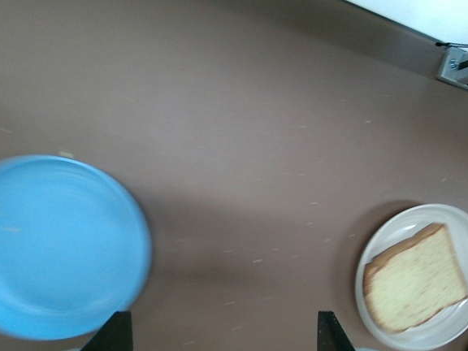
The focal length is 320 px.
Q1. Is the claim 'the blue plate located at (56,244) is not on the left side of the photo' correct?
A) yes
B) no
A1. B

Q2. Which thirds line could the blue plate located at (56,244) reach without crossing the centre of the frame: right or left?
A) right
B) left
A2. B

